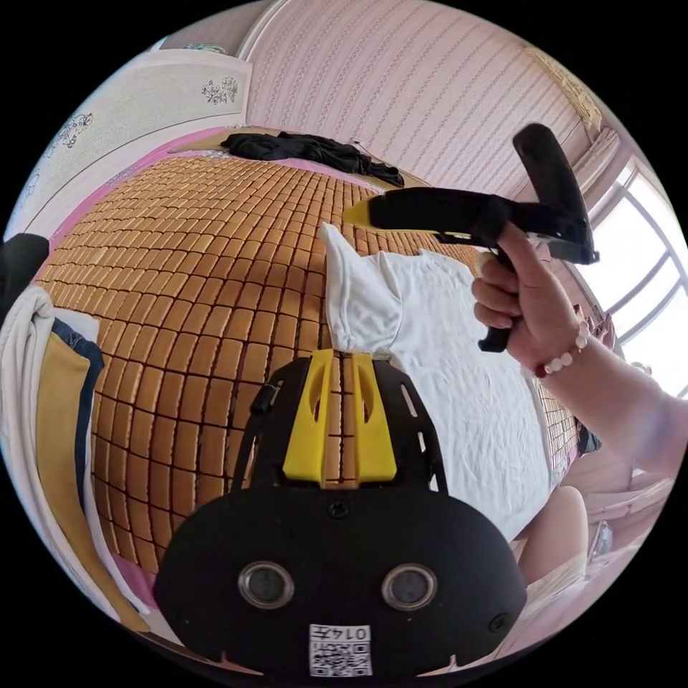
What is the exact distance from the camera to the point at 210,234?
21.6cm

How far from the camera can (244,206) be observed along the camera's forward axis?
0.869 feet

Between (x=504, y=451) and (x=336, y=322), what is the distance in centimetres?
32.0

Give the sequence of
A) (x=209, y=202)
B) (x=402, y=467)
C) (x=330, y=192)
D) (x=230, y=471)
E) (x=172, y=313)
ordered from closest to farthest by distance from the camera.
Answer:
(x=402, y=467) < (x=230, y=471) < (x=172, y=313) < (x=209, y=202) < (x=330, y=192)

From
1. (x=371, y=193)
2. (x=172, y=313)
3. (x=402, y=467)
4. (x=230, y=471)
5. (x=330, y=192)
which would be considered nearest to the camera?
(x=402, y=467)

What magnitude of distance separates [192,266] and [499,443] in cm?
48.6

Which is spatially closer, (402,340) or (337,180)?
(402,340)

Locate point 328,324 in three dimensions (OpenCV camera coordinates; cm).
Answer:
(-1.9, -2.9, 21.7)

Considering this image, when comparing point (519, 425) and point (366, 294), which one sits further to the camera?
point (519, 425)

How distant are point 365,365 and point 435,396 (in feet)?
0.525

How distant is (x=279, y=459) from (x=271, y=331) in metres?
0.146

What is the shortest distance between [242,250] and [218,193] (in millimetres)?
209

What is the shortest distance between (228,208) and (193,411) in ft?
1.043

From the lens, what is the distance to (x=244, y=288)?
0.199m

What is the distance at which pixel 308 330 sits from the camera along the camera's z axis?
0.673ft

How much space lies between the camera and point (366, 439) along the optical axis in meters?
0.071

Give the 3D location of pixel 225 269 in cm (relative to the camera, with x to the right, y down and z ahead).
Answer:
(-14.3, -9.6, 20.2)

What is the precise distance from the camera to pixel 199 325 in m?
0.162

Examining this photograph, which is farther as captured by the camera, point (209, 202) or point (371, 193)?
point (371, 193)

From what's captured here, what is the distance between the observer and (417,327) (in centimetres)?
27.1

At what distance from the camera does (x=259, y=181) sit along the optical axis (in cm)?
32.7

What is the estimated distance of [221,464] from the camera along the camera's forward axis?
12.1cm

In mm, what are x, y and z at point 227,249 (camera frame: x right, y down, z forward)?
(-154, -131, 215)
